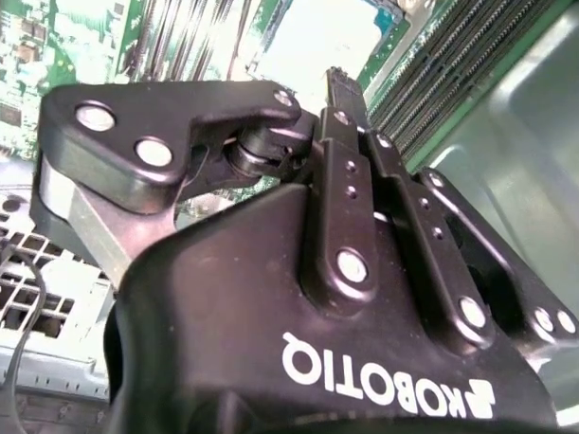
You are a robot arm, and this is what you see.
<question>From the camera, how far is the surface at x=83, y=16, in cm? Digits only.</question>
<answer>17.1</answer>
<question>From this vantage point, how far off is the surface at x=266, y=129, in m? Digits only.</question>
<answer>0.102</answer>
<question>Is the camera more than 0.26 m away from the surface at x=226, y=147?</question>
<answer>No.</answer>
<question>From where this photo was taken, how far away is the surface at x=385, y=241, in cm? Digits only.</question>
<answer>8.5</answer>
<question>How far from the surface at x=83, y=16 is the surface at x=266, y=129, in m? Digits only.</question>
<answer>0.130</answer>
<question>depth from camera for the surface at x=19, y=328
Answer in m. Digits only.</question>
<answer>0.223</answer>
